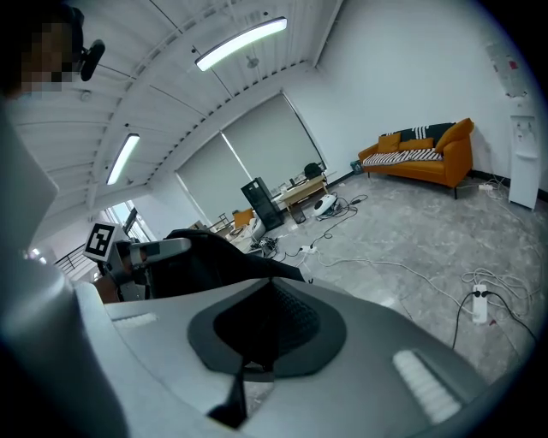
Along the optical axis, the spot at pixel x=297, y=144 is offset behind the spot at pixel x=213, y=99 by 0.80 meters.
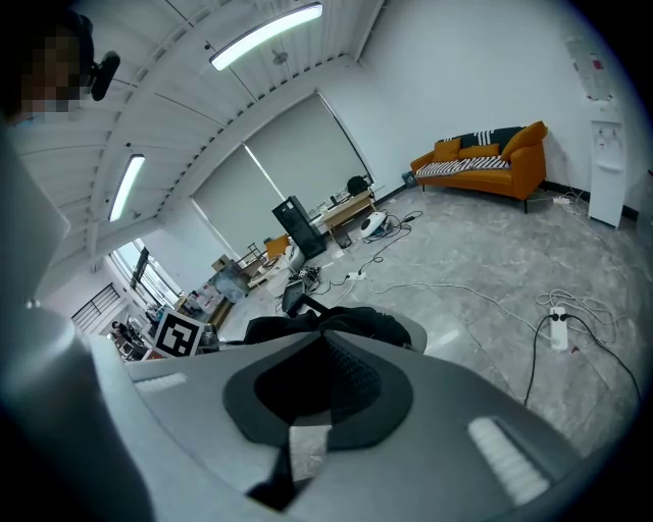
Along the optical axis, the spot at pixel x=353, y=158 is offset behind the spot at pixel x=268, y=314 by 0.71 meters.
